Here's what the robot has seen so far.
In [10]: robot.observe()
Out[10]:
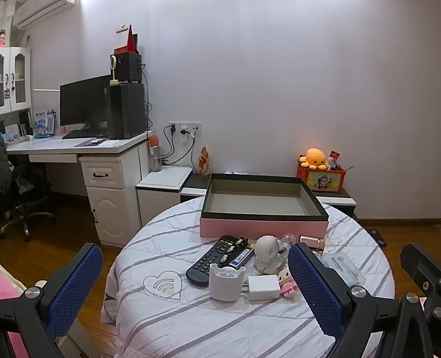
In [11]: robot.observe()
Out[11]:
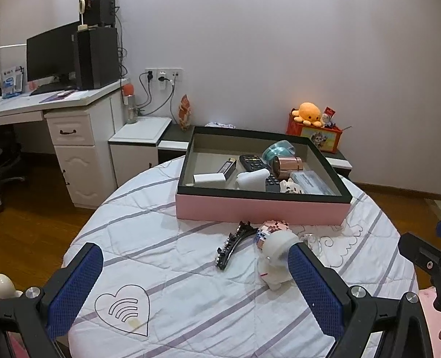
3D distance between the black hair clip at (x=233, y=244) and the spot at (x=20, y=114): 138.1 centimetres
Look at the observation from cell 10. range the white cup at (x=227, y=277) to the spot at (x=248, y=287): 4.7 centimetres
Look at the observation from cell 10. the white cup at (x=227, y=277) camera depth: 30.0 centimetres
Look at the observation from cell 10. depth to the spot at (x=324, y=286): 7.5 centimetres
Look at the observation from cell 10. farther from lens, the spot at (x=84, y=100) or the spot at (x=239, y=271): the spot at (x=84, y=100)
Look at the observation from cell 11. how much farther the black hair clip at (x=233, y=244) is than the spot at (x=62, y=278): 22.1 centimetres
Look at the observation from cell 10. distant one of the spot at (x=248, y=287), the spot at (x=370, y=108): the spot at (x=370, y=108)
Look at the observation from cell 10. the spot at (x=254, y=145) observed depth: 162.0 centimetres
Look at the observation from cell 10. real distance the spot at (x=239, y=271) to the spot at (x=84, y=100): 171.3 centimetres
